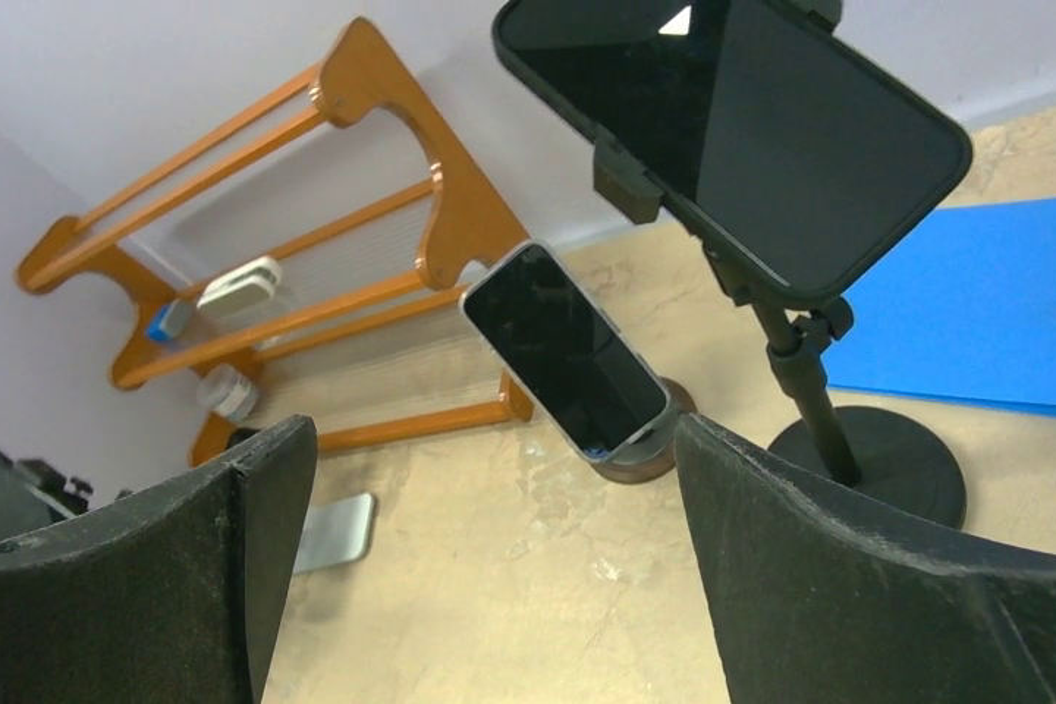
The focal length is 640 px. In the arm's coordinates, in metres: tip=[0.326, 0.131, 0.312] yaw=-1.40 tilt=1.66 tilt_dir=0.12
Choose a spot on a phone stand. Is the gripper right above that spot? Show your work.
Phone stand: pixel (889, 448)
Where the gripper would land: below the image
Offset right in the image ≈ 0.093 m
Offset up in the image ≈ 0.132 m
Image right, in the arm's axes = (cos(yaw), sin(yaw)) = (cos(-1.40), sin(-1.40)) = (0.170, -0.985)
Image up, in the arm's axes = (-sin(yaw), cos(yaw)) = (0.985, 0.170)
Move = offset right * image right + offset up * image up = 0.093 * (0.170, -0.985) + 0.132 * (0.985, 0.170) = (0.146, -0.069) m
Goal = tip + move = (0.326, 0.131) + (0.146, -0.069) = (0.472, 0.062) m
Length of the move = sqrt(0.146^2 + (-0.069)^2) = 0.161 m
Lined up (within 0.02 m)? 0.161 >= 0.02, so no
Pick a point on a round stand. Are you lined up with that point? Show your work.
Round stand: pixel (643, 461)
Where the gripper would land: below the image
Offset right in the image ≈ -0.058 m
Offset up in the image ≈ 0.182 m
Image right, in the arm's axes = (cos(yaw), sin(yaw)) = (cos(-1.40), sin(-1.40)) = (0.170, -0.985)
Image up, in the arm's axes = (-sin(yaw), cos(yaw)) = (0.985, 0.170)
Move = offset right * image right + offset up * image up = -0.058 * (0.170, -0.985) + 0.182 * (0.985, 0.170) = (0.169, 0.088) m
Goal = tip + move = (0.326, 0.131) + (0.169, 0.088) = (0.495, 0.219) m
Length of the move = sqrt(0.169^2 + 0.088^2) = 0.191 m
Lined up (within 0.02 m)? 0.191 >= 0.02, so no
